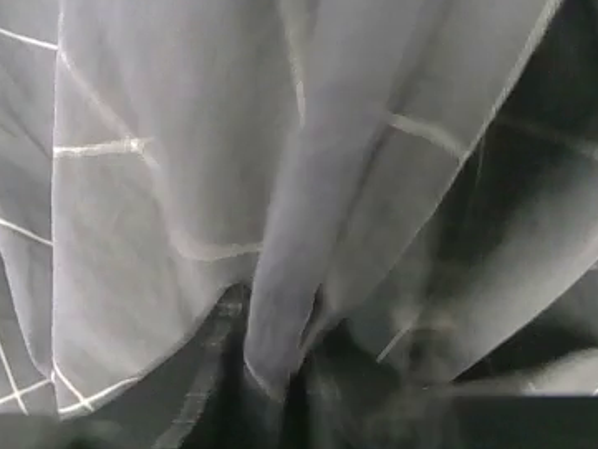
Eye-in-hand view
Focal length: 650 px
The z-distance from the camera to the pillowcase at <169, 82> is 0.134 m.
The estimated depth of the spot at pixel <50, 5> from the camera is 0.313 m.
The image puts the spot at pixel <156, 131> at a depth of 0.145 m.
